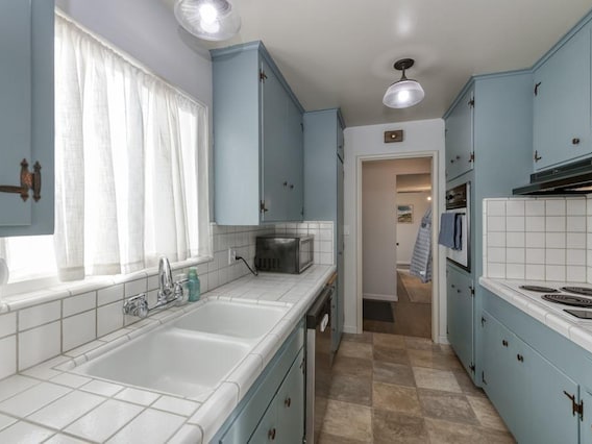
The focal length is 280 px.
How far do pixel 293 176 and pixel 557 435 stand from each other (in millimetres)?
2124

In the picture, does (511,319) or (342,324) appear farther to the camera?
(342,324)

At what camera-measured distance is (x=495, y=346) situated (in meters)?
1.94

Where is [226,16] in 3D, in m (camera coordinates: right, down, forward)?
(-0.28, -0.83, 1.12)

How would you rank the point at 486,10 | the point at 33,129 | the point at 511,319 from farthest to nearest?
the point at 511,319 → the point at 486,10 → the point at 33,129

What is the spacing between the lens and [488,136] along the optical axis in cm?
213

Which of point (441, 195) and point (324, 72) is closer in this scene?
point (324, 72)

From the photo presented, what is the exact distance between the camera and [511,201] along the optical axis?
211cm

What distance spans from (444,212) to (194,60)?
260cm

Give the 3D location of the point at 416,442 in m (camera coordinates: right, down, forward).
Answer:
(0.71, 1.31, 1.69)

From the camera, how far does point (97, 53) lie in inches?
40.0

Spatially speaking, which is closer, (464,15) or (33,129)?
(33,129)

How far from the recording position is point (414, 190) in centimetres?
763

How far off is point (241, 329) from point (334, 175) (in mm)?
1747

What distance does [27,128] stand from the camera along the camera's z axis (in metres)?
0.52

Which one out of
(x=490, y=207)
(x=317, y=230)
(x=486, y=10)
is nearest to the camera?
(x=486, y=10)

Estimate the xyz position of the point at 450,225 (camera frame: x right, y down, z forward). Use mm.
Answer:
(1354, 32, 2525)

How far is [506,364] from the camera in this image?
5.90 ft

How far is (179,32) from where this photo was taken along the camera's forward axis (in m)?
1.47

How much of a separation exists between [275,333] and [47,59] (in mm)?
1007

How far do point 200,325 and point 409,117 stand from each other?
277cm

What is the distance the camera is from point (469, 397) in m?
2.12

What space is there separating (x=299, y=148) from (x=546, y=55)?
1.80 m
